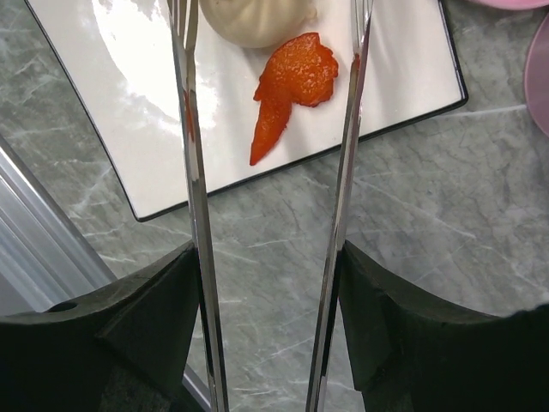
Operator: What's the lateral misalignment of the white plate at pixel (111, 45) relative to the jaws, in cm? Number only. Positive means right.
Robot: -9.8
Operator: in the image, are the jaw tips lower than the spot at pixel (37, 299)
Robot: no
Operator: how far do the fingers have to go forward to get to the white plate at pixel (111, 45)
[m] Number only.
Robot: 0.122
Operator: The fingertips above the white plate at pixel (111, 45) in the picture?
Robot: no
